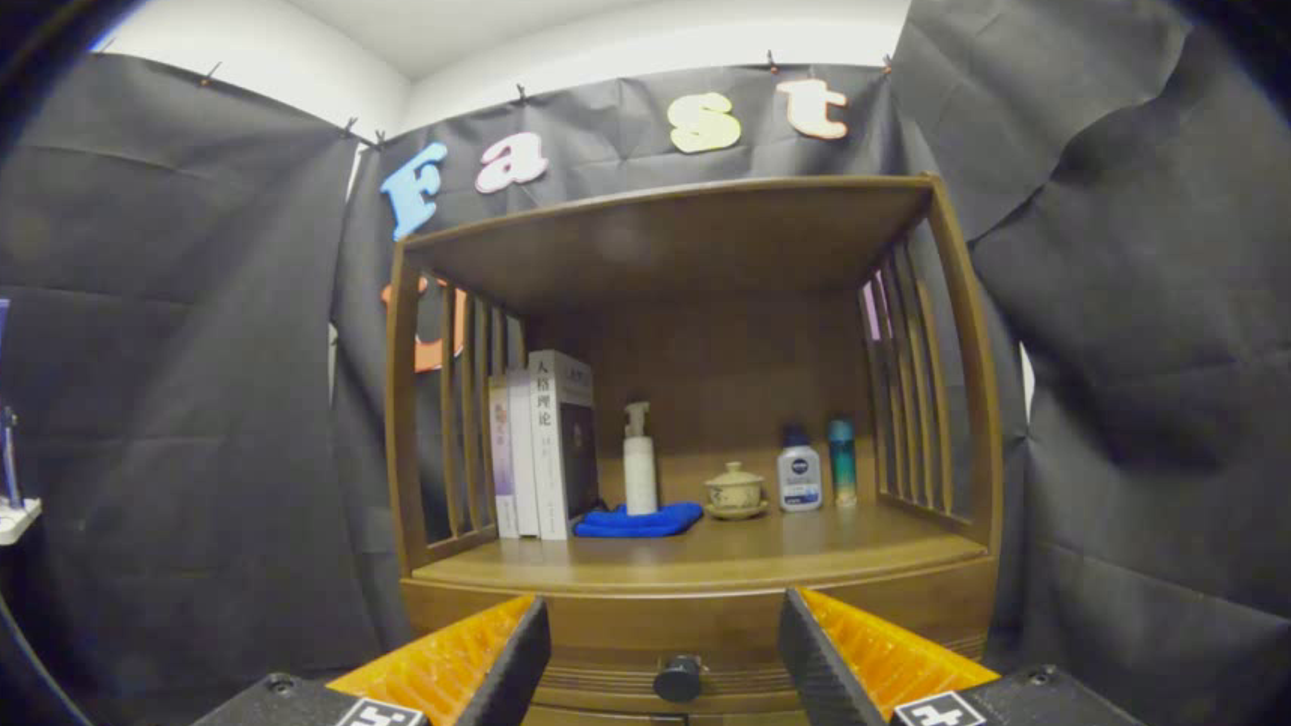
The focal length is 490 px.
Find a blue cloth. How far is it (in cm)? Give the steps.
Location: (607, 523)
Edge pixels: (576, 527), (698, 517)
Span in the image = sqrt((698 - 576)^2 + (527 - 517)^2) = 122 px
Physical span: about 15.6 cm
Depth = focal length * physical span / span in the image = 490 * 15.6 / 122 = 62.7 cm
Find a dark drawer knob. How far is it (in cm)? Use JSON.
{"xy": [681, 678], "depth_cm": 30.1}
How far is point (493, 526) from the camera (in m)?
0.583
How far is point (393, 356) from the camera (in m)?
0.410
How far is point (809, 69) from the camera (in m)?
1.126
